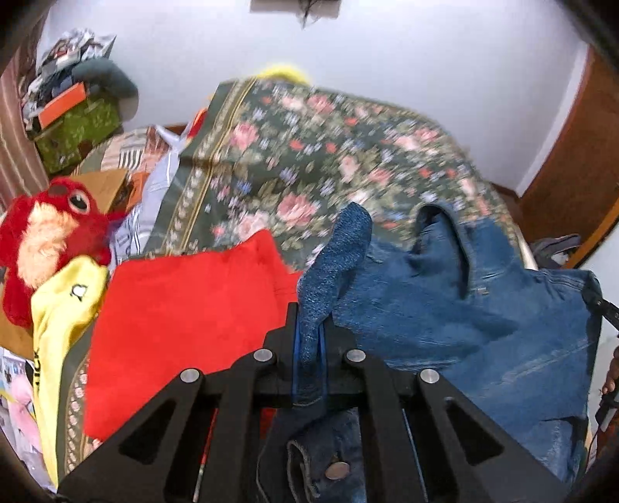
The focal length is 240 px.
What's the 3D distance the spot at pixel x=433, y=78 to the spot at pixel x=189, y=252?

139.6 cm.

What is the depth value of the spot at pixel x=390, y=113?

50.6 cm.

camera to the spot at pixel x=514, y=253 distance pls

25.0 cm.

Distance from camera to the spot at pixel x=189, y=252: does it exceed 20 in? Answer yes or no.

No.

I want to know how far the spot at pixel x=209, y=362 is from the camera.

16.1 cm.

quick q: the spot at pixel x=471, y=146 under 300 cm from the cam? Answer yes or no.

Yes.

